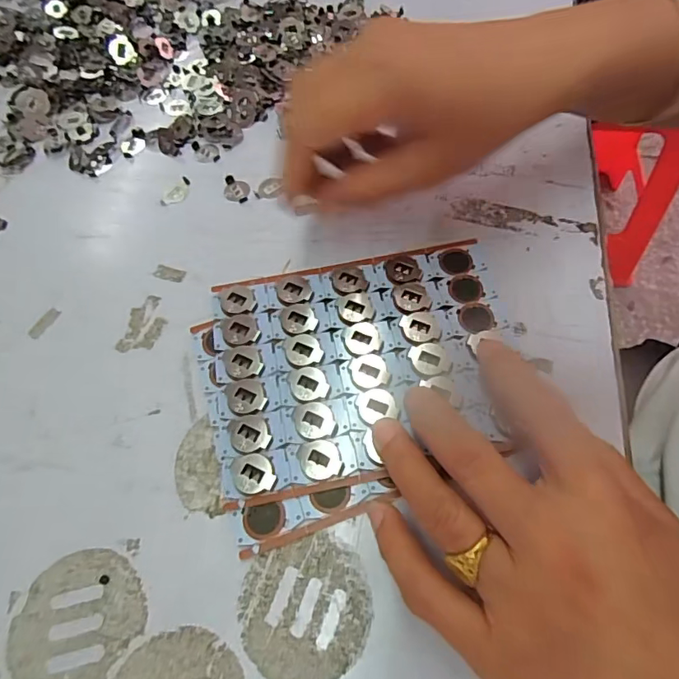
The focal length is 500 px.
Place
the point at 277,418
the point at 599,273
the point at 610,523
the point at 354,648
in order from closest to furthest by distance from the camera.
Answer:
the point at 610,523 < the point at 354,648 < the point at 277,418 < the point at 599,273

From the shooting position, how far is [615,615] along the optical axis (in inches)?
6.31

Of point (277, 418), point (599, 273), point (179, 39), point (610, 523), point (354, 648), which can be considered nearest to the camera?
point (610, 523)

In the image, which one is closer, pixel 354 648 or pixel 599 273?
pixel 354 648

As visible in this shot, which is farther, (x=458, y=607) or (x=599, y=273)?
(x=599, y=273)

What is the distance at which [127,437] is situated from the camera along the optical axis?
25.2 centimetres

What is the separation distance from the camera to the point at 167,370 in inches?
10.45

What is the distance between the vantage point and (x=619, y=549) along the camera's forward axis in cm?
16.4

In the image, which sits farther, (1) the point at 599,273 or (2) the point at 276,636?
(1) the point at 599,273

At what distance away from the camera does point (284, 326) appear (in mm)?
261

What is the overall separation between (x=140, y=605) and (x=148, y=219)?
0.209 metres

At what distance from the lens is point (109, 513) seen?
0.237 m

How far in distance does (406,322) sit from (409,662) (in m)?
0.144

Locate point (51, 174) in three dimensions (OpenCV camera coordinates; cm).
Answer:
(-19.0, -11.1, 33.5)

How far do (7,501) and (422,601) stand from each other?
7.57 inches

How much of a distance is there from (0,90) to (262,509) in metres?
0.373

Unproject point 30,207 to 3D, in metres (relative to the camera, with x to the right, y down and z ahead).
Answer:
(-0.196, -0.085, 0.325)

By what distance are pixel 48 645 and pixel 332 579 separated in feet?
0.381

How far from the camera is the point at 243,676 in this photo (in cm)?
20.5

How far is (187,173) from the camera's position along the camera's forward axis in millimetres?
327

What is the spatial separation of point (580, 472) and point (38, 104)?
41.1 cm

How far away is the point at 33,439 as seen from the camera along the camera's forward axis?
25.5cm

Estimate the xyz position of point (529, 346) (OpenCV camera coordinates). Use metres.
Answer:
(0.098, 0.002, 0.254)
